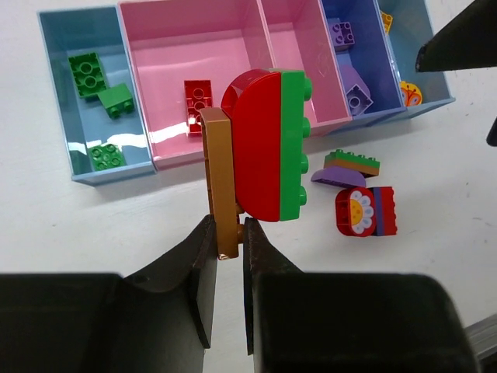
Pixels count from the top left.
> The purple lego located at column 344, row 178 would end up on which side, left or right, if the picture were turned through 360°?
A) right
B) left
A) right
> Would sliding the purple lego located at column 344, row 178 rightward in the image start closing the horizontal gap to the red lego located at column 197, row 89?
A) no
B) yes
A) no
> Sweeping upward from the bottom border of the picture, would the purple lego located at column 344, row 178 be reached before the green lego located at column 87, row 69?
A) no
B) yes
B) yes
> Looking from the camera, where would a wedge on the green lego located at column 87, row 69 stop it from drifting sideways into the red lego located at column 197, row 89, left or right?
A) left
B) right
B) right
